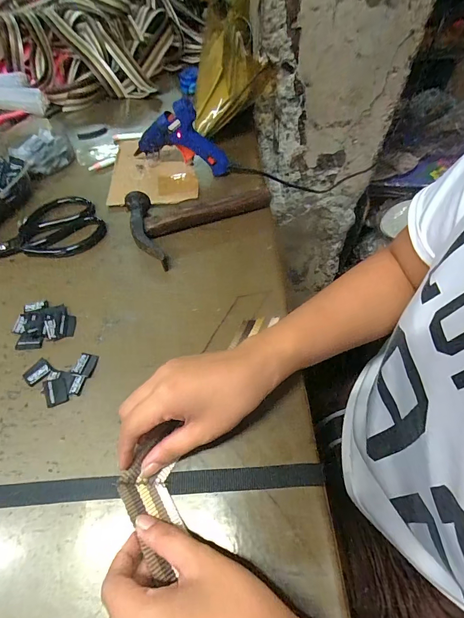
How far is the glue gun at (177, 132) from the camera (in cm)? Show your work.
Edge pixels: (138, 141), (230, 166)
True span ≈ 13.3 cm
Span in pixels = √((230 - 138)² + (166 - 141)²) = 95 px
Focal length ≈ 330 px
Distance from the camera = focal length × true span / span in pixels = 330 × 13.3 / 95 = 46.2 cm
